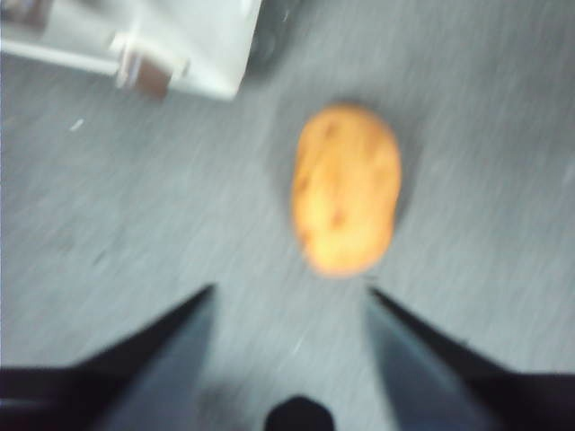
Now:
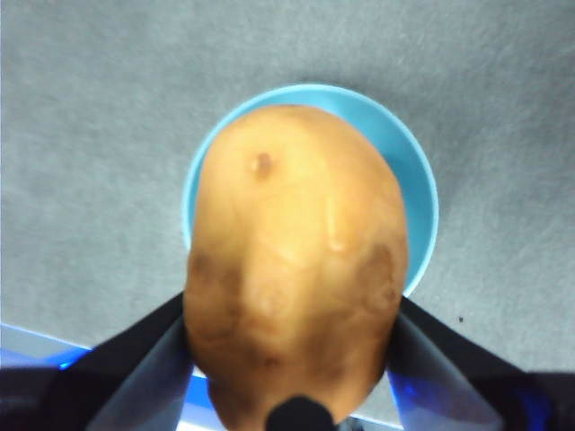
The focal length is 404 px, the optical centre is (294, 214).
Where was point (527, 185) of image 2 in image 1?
out of view
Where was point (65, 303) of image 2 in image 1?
out of view
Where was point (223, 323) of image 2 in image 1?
moved
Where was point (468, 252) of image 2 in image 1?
out of view
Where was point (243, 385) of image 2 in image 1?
moved
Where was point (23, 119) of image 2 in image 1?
out of view
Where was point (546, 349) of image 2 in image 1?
out of view
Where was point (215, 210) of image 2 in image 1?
moved
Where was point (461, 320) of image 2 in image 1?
out of view
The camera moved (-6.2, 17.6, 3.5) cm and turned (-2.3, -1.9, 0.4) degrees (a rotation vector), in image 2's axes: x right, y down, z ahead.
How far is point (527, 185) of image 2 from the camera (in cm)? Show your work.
Match in image 1: out of view, so can't triangulate
Depth ≈ 22.8 cm
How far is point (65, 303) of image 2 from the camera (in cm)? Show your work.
Match in image 1: out of view, so can't triangulate
Depth ≈ 27.7 cm
